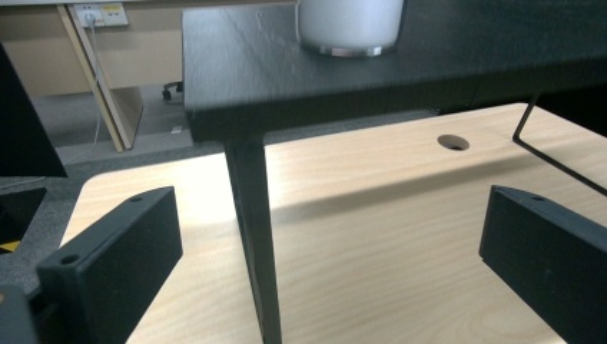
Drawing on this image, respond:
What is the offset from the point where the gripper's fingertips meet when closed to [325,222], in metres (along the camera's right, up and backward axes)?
(0.014, -0.047, -0.226)

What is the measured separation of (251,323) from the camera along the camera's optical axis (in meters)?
0.255

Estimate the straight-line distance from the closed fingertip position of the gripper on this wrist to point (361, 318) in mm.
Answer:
188

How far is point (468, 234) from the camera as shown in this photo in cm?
32.7

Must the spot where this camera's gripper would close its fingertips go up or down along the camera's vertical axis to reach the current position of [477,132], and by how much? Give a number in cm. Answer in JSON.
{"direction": "up", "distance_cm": 7.1}

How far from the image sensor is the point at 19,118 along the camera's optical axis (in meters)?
1.023

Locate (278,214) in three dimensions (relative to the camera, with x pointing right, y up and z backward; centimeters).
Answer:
(-2.8, -4.7, -34.8)

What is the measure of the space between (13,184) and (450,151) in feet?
5.679

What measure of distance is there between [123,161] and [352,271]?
1.577m

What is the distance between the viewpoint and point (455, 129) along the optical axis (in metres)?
0.503

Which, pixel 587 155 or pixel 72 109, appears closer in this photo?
pixel 587 155

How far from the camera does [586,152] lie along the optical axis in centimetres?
46.3

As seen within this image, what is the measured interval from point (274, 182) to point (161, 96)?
81.71 inches

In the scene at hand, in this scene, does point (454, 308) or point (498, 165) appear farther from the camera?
point (498, 165)

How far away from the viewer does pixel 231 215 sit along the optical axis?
34.8 cm

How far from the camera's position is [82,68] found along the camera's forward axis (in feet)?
4.546

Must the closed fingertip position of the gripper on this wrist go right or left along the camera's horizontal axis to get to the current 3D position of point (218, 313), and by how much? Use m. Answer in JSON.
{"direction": "left", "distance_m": 0.081}

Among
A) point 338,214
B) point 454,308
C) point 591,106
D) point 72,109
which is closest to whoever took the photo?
point 454,308

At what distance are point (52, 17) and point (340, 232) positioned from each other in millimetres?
1588

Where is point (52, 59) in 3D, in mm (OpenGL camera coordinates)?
(-1100, 494, -1350)

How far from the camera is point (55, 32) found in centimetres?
129.8

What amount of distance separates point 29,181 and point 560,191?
6.015 feet

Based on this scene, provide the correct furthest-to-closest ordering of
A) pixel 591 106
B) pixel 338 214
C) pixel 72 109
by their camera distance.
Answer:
pixel 72 109 → pixel 591 106 → pixel 338 214

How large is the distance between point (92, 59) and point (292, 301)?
156.7 cm

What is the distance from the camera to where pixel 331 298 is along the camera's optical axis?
271 millimetres

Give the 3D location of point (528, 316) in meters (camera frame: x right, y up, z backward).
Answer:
(0.188, -0.120, -0.257)

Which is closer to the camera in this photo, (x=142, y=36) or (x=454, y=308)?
(x=454, y=308)
